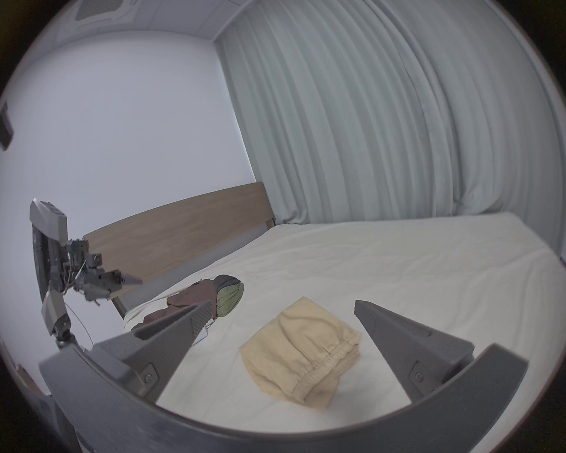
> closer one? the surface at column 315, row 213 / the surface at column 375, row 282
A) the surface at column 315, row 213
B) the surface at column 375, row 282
B
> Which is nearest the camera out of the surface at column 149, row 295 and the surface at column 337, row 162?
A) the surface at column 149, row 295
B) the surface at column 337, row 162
A
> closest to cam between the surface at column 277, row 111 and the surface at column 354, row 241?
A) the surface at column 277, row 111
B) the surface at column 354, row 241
B
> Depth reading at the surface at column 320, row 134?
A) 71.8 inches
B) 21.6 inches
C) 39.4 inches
C
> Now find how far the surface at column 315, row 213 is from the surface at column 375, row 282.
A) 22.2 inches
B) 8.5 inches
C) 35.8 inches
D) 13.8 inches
C
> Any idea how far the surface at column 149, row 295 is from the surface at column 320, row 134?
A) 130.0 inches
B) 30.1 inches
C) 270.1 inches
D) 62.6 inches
D
